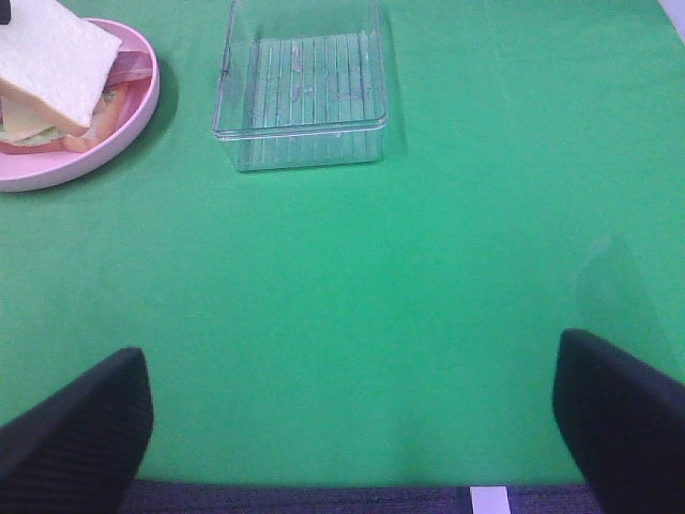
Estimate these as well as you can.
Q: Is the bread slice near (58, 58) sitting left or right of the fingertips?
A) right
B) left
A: B
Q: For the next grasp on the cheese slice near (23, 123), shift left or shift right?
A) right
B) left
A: B
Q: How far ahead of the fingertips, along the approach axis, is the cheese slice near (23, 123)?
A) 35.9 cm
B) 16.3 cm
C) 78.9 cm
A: A
